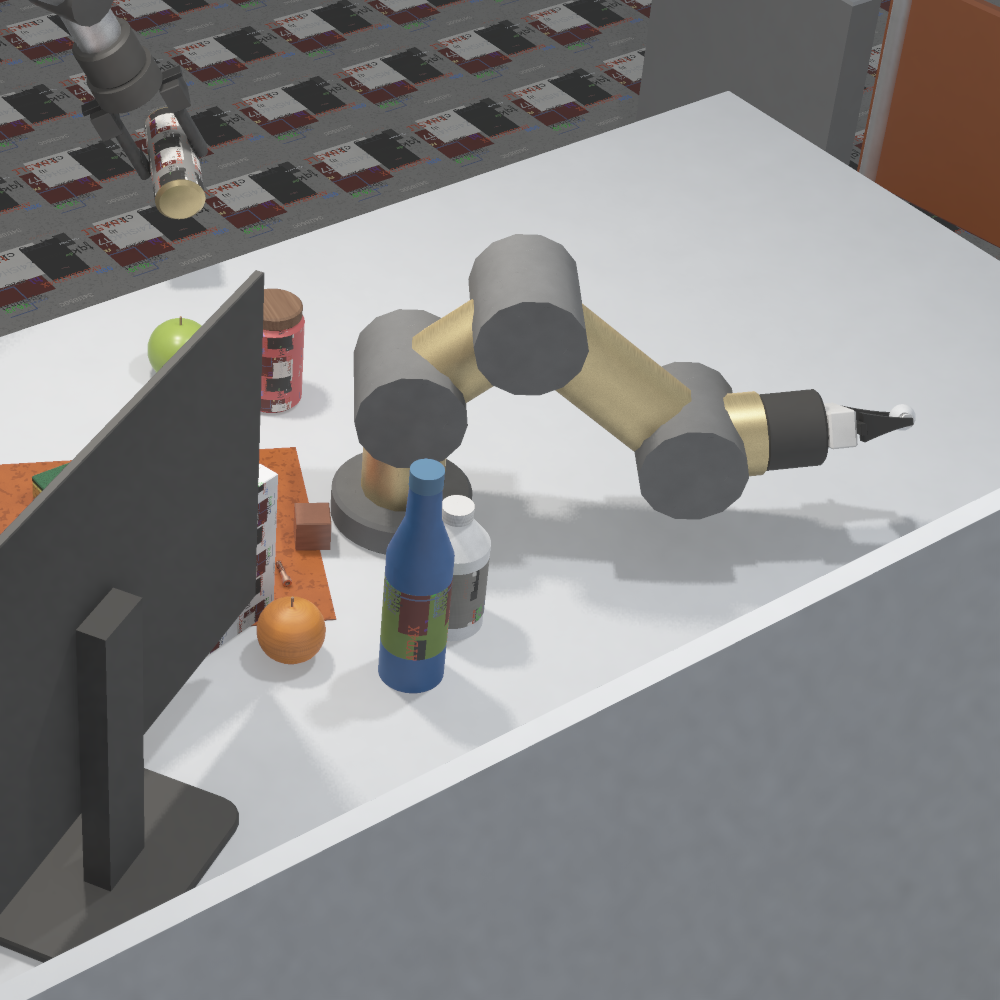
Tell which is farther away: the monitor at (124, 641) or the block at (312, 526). the block
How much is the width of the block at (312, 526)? 0.04 m
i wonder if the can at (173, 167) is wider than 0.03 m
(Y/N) Y
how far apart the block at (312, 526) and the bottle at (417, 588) 0.23 m
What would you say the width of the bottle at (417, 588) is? 0.06 m
